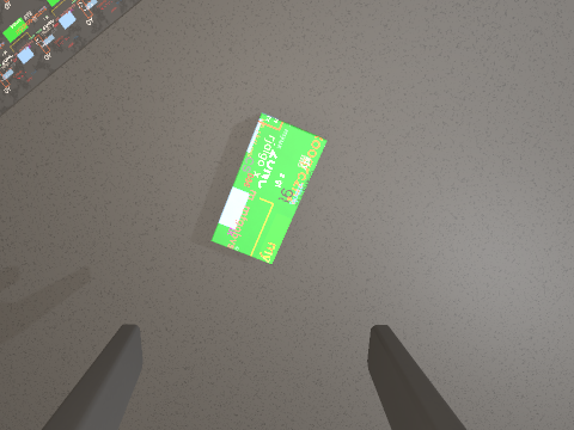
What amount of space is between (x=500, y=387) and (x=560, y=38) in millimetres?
417

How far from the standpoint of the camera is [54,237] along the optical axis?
438mm

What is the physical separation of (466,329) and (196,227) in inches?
13.95

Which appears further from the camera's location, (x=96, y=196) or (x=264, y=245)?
(x=96, y=196)

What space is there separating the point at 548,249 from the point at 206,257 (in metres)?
0.40

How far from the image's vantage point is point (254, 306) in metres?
0.47

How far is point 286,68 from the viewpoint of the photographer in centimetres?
40.3

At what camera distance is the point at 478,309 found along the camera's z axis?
0.49 m

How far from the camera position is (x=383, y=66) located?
0.41 metres

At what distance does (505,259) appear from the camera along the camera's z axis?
474mm

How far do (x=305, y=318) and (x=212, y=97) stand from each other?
0.28 m

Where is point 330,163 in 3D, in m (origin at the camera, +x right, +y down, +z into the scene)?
(0.047, -0.057, 0.432)

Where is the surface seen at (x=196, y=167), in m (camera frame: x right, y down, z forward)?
(-0.101, -0.052, 0.425)

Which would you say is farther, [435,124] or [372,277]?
[372,277]

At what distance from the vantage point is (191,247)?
450 mm

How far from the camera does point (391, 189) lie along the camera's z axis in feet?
1.46

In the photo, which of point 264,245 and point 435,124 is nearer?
point 264,245

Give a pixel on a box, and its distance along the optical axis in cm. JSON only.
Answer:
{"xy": [268, 188], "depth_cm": 38.4}
